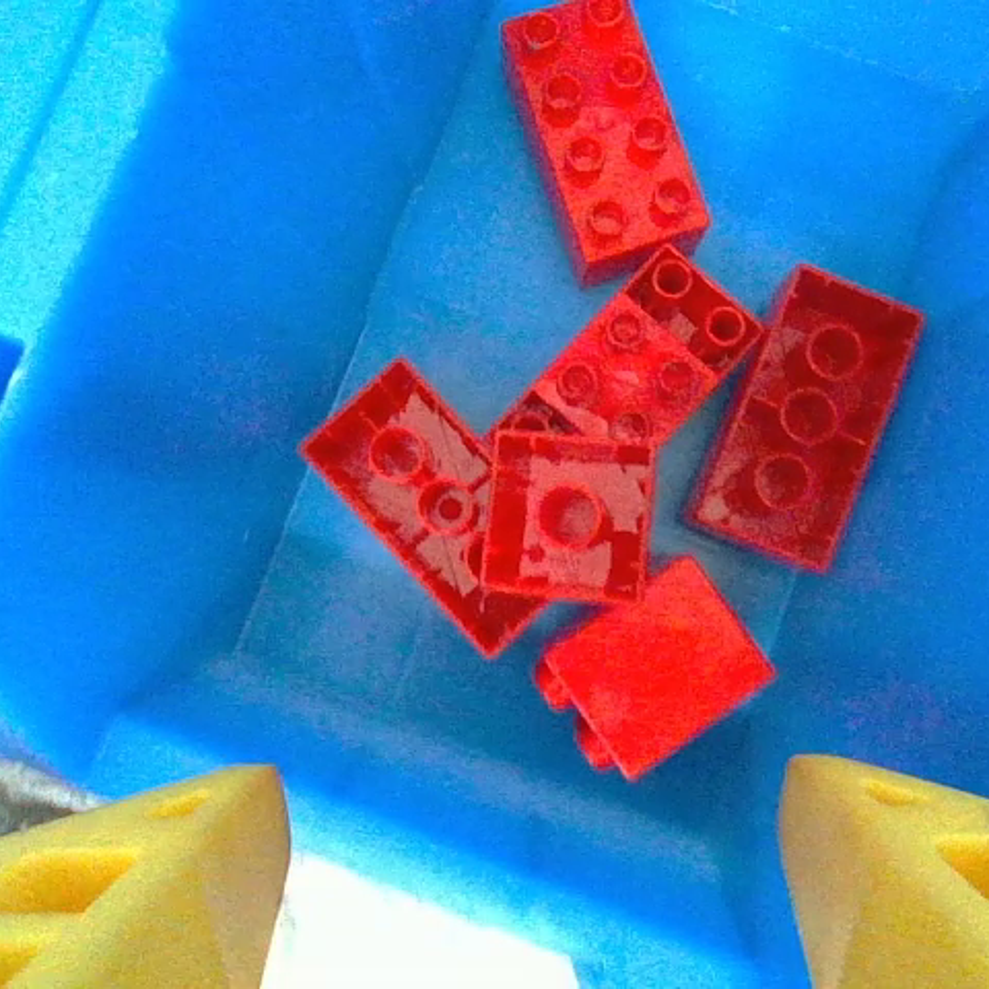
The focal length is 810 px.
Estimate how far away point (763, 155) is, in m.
0.209
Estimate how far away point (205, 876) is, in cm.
7.3
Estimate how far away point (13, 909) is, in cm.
6.8
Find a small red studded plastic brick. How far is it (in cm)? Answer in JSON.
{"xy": [617, 169], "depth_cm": 19.4}
